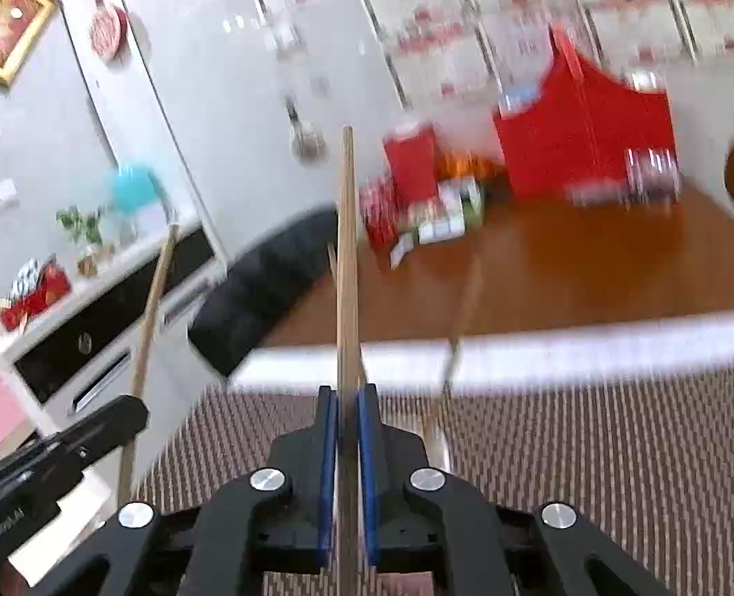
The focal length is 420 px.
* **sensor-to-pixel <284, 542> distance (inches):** 2.5
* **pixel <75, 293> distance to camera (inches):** 38.7
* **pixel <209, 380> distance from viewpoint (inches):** 53.7
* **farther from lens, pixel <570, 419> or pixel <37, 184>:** pixel <37, 184>
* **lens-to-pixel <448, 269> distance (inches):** 27.7
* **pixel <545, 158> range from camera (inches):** 31.5
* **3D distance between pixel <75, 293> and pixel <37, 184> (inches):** 19.9
